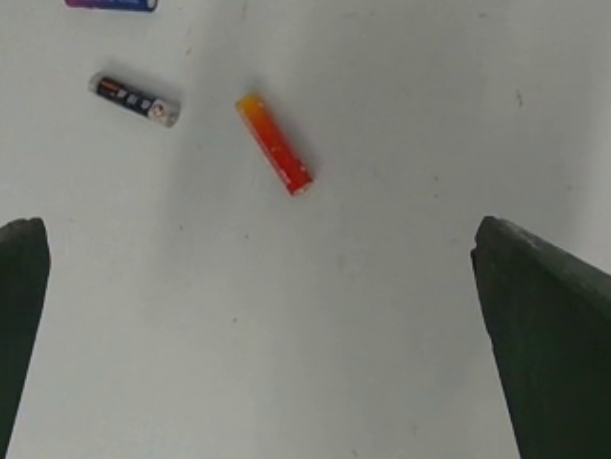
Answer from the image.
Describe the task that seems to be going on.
The gripper seems to be getting ready to pick up small cylindrical cells from a white surface.
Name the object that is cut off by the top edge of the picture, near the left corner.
A blue and purple battery, partly in view.
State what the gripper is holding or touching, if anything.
The gripper is not holding anything; its jaws are open and empty.
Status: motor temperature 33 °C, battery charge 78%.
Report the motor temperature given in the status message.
The motor temperature is 33 °C.
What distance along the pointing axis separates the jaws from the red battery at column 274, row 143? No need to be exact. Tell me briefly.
About 10 centimeters, forward only.
